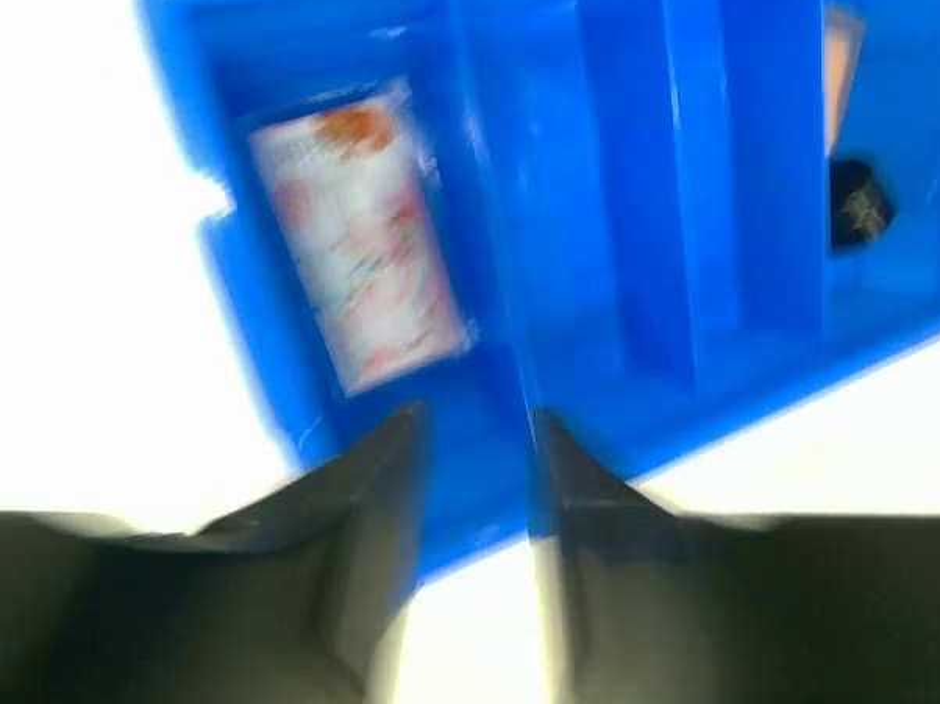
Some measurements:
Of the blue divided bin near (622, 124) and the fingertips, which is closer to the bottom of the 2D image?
The fingertips
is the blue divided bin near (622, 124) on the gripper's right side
Yes
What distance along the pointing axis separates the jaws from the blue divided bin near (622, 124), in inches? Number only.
6.4
